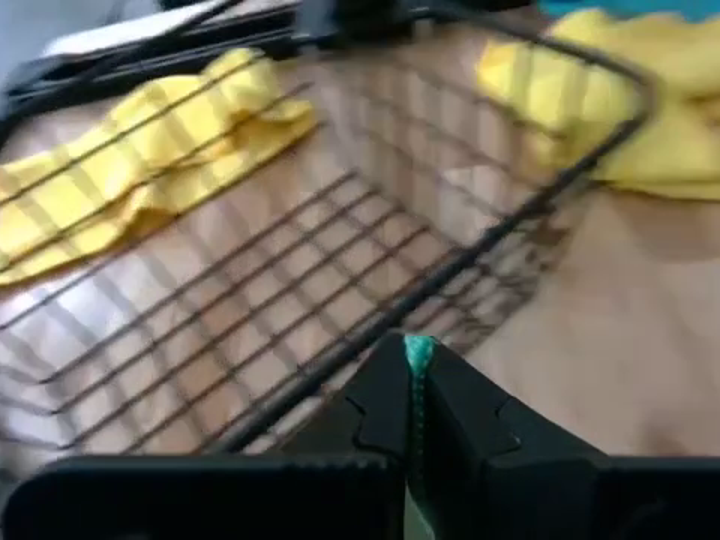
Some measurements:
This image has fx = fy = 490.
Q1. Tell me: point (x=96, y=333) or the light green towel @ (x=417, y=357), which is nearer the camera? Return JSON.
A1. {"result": "light green towel @ (x=417, y=357)"}

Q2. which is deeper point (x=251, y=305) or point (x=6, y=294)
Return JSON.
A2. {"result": "point (x=6, y=294)"}

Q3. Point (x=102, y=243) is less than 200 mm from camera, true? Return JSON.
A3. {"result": false}

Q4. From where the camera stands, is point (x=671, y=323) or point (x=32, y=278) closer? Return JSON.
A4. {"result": "point (x=671, y=323)"}

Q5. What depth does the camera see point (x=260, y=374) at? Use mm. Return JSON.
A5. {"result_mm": 266}

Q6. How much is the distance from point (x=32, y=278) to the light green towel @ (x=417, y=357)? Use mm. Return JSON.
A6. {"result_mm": 363}

